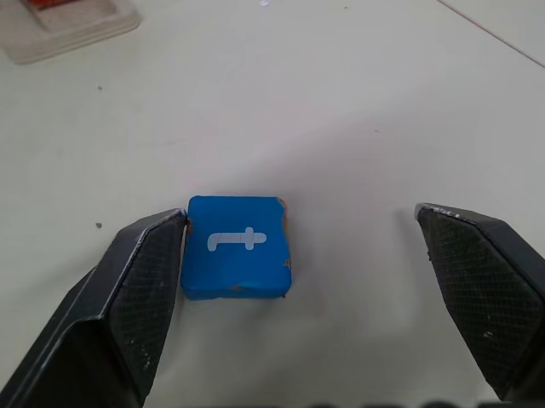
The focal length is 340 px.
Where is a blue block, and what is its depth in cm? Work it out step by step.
Location: (236, 247)
Edge pixels: (185, 247), (288, 247)
Span in pixels = 288 − 185 = 103 px
True span ≈ 3.0 cm
Depth = focal length × true span / span in pixels = 340 × 3.0 / 103 = 9.9 cm
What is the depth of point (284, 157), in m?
0.127
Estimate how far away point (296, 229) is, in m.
0.113
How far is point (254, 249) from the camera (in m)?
0.097
